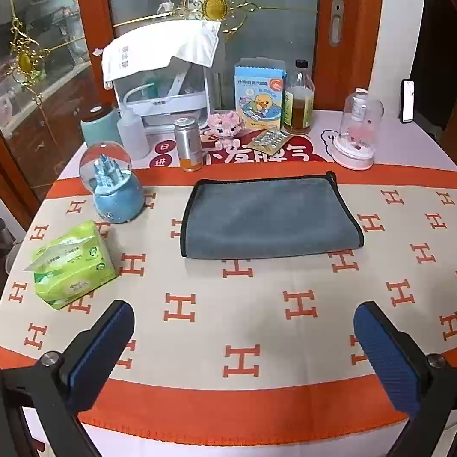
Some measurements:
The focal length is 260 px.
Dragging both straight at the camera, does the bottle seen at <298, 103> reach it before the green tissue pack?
no

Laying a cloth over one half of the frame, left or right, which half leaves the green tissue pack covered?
left

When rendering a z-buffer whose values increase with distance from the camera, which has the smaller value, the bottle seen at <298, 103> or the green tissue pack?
the green tissue pack

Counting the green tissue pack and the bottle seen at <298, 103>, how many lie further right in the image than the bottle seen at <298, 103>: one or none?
none

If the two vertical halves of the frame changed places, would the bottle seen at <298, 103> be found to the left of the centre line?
yes

